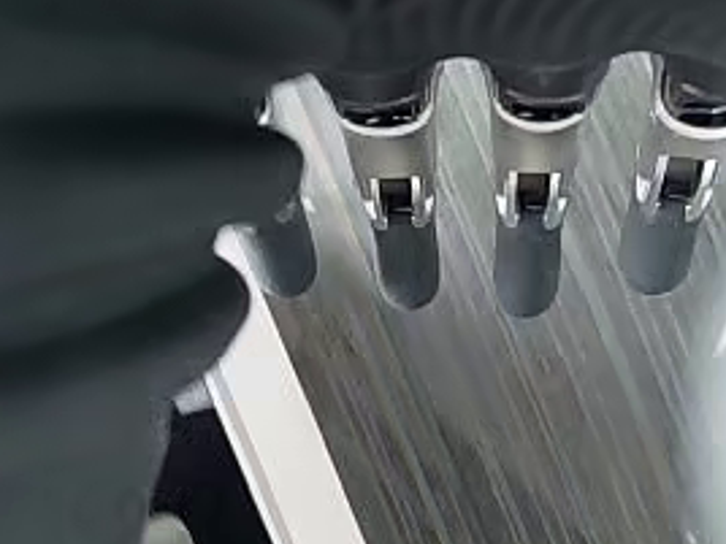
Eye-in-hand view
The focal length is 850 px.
The camera is separated from the spot at 117,474 by 6 centimetres.
The actual distance between the spot at 142,369 and the spot at 562,404 is close to 67 centimetres.
From the camera's viewpoint, the farther of the spot at 597,474 and the spot at 713,125 is the spot at 597,474.
Judging by eye, the spot at 142,369 is 6 centimetres from the camera.
Taking depth into account, the spot at 713,125 and the spot at 201,109 are 11 centimetres apart.
The spot at 562,404 sits 70 centimetres from the camera.
The camera's distance to the spot at 201,109 comes out to 6 centimetres.
